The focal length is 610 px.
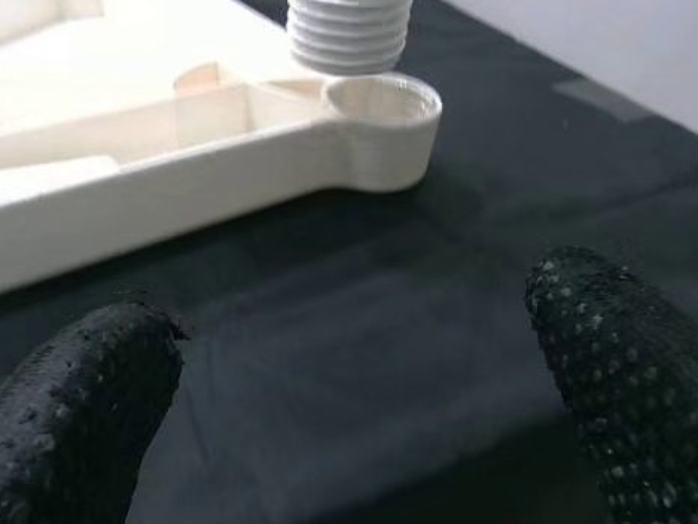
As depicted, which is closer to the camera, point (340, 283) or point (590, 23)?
point (340, 283)

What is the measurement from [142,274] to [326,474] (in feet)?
0.394

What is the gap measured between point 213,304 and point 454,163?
16.7 cm

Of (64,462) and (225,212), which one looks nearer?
(64,462)

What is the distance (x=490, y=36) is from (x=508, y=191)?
0.228 meters

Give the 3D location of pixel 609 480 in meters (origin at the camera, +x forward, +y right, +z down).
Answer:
(0.081, 0.034, 0.029)

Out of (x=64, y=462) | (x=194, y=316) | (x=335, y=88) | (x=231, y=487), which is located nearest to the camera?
(x=64, y=462)

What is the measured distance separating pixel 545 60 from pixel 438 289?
0.289m

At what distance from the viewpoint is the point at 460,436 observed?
0.205m

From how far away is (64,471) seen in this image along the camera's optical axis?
0.201 feet

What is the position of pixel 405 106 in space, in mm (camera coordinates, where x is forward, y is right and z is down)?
(312, 29, -80)

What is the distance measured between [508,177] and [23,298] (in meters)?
0.247

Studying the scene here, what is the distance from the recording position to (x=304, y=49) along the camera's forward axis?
0.304 meters

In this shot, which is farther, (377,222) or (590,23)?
(590,23)

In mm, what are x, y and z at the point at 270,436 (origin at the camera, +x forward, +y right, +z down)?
(199, -26, 58)

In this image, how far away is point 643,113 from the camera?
410 mm

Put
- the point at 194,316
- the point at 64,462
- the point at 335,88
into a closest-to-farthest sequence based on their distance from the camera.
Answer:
the point at 64,462
the point at 194,316
the point at 335,88

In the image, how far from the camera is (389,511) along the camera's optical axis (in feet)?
0.627

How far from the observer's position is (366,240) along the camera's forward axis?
11.17 inches

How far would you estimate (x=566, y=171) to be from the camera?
13.56 inches

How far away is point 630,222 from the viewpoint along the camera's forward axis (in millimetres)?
308

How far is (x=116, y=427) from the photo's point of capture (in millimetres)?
75
